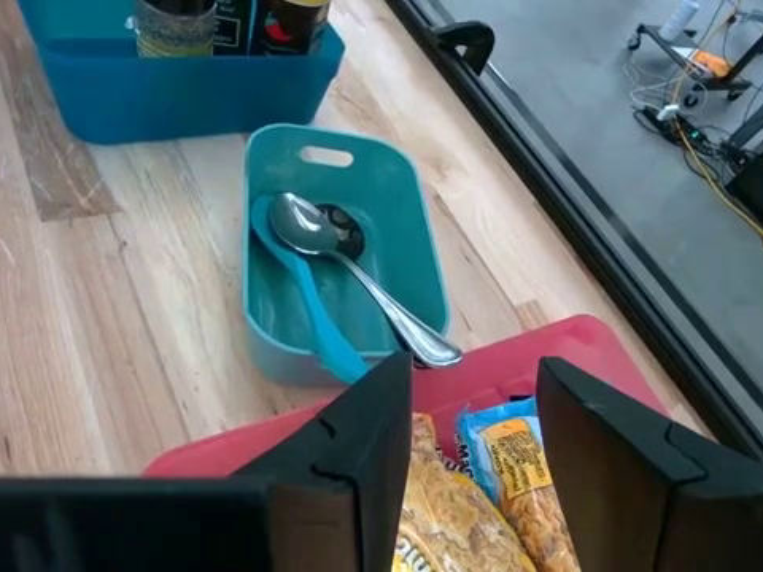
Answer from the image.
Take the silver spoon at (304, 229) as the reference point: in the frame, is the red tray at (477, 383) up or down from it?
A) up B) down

B

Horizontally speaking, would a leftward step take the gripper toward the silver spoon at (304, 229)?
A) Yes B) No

A

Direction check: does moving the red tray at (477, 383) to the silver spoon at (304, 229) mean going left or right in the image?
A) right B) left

B

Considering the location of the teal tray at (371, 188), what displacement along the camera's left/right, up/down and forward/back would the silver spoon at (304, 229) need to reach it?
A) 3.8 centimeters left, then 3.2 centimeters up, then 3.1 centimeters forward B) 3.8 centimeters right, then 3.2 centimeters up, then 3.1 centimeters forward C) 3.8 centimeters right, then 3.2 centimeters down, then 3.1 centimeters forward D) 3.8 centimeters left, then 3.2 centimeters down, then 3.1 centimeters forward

B

